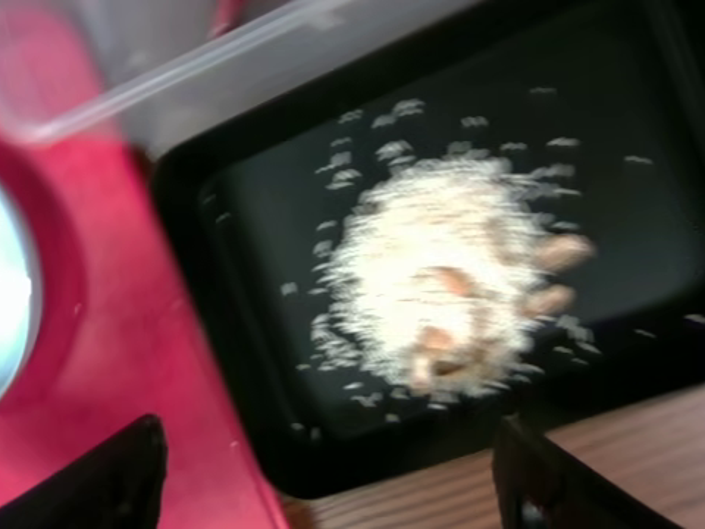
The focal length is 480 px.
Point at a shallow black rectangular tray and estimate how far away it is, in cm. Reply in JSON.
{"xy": [688, 219], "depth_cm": 22.7}
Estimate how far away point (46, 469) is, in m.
0.300
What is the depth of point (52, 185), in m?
0.276
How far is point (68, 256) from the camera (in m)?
0.281
